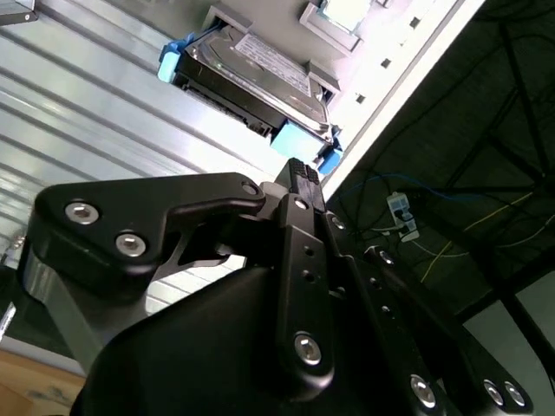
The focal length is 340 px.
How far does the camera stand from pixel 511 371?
1.402 m

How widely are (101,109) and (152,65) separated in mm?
79

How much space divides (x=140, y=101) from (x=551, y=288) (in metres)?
1.619

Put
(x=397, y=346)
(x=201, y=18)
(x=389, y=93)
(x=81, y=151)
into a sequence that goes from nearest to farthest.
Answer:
(x=397, y=346)
(x=201, y=18)
(x=389, y=93)
(x=81, y=151)

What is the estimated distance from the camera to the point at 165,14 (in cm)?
31.0

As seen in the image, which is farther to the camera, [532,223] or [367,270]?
[532,223]

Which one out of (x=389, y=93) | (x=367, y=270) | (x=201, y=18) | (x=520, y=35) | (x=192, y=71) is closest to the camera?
(x=367, y=270)

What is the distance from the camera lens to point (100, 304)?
0.070m

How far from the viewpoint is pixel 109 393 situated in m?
0.051

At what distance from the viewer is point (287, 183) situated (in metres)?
0.150

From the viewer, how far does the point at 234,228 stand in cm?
11.0

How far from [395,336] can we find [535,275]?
168.1 centimetres

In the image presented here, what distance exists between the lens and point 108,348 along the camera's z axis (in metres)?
0.057

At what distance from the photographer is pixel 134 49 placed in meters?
0.330

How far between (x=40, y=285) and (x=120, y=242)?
22 millimetres

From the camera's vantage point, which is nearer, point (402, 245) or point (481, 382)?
point (481, 382)

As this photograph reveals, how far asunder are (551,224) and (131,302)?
1.739 metres

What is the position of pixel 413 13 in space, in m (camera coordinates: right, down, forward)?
(0.121, -0.172, 0.301)

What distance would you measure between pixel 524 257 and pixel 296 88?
166.4cm

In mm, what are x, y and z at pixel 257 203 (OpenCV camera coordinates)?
(-6, -1, 112)

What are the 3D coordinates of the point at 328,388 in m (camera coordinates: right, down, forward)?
(0.010, 0.036, 0.067)

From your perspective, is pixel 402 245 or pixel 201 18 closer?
pixel 201 18

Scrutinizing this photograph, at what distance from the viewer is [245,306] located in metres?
0.077
